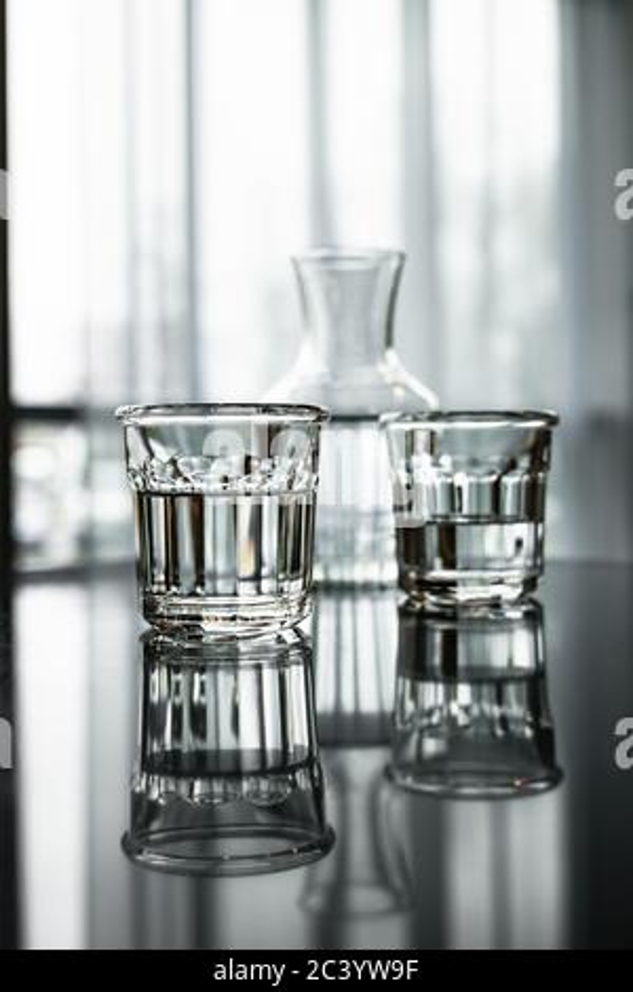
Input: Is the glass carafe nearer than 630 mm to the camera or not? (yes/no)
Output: No.
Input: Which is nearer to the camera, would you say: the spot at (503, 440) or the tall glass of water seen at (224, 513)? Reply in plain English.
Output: For the spot at (503, 440) versus the tall glass of water seen at (224, 513), closer to the camera is the tall glass of water seen at (224, 513).
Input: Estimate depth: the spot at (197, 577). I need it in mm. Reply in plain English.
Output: The distance between the lens and the spot at (197, 577) is 860 mm.
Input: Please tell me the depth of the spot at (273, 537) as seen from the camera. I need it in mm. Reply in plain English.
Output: In this image, the depth of the spot at (273, 537) is roughly 865 mm.
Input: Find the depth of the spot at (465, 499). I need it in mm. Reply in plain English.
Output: The distance between the lens and the spot at (465, 499) is 994 mm.
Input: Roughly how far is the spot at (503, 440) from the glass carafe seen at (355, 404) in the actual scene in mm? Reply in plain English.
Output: As the crow flies, the spot at (503, 440) to the glass carafe seen at (355, 404) is 165 mm.
